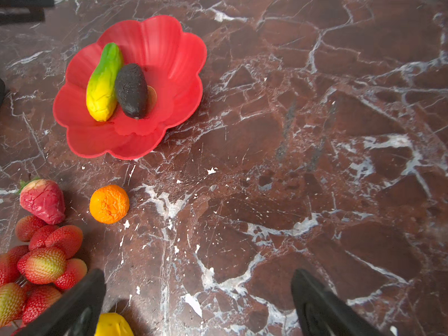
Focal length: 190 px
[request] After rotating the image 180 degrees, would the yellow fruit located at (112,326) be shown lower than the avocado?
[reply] No
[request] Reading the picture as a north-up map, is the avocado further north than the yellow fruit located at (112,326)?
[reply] Yes
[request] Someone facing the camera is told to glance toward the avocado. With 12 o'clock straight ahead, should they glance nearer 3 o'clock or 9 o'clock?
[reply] 3 o'clock
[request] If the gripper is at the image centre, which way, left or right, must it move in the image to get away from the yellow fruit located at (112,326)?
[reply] Right
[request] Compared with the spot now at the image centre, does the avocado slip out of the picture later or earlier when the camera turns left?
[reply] Later
